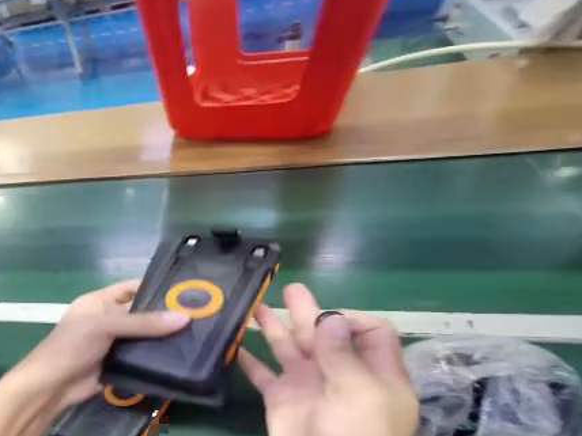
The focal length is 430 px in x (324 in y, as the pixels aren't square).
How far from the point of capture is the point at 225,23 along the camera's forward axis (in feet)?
3.451

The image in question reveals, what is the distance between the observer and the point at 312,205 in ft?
3.152

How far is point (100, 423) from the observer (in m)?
0.325

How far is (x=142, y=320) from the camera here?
26.9 cm

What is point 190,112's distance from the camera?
0.870 meters

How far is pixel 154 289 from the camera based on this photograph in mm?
317

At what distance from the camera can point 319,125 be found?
0.889m

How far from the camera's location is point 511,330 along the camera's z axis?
0.527 m
